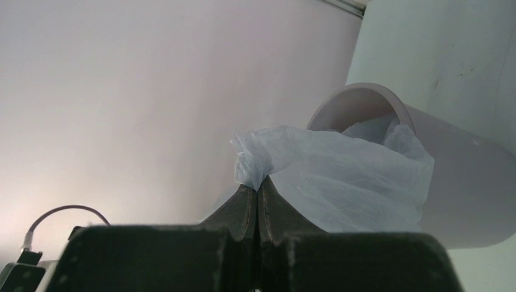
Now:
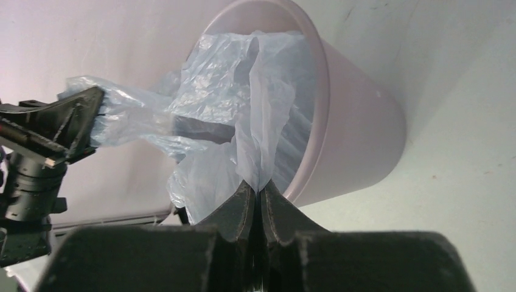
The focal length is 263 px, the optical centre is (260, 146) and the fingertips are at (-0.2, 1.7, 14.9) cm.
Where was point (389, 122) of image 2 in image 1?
[498, 168]
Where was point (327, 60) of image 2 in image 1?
[412, 121]
